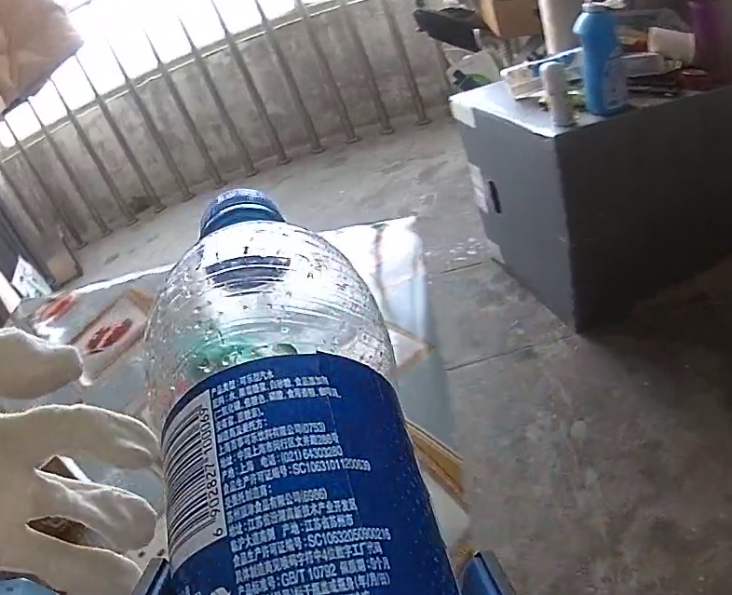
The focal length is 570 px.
The picture puts pixel (440, 155) at a depth of 196.0 centimetres.
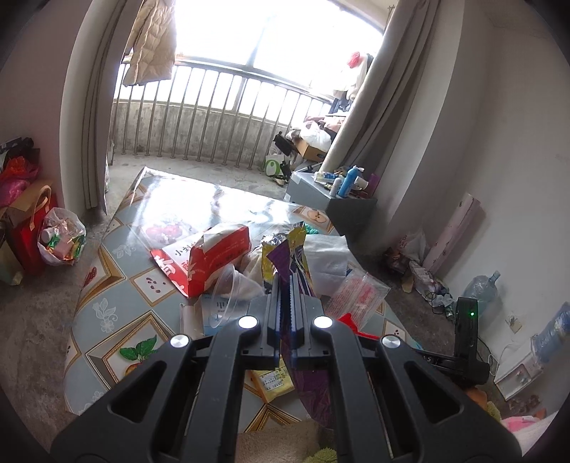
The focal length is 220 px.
The picture puts pixel (321, 105) at a depth of 222.2 centimetres.
